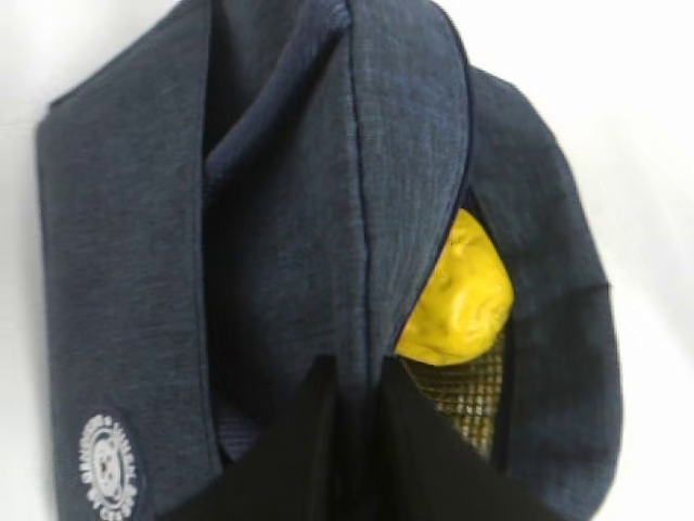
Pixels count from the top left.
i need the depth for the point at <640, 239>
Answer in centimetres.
The depth is 44.0cm.
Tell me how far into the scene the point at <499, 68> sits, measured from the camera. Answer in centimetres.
40.9cm.
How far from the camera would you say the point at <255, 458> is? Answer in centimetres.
It's roughly 7.6cm from the lens.
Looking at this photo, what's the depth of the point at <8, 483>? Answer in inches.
Around 9.3in.
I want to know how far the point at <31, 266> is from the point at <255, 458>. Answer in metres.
About 0.223m apart.
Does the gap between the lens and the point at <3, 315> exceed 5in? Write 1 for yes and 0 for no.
1
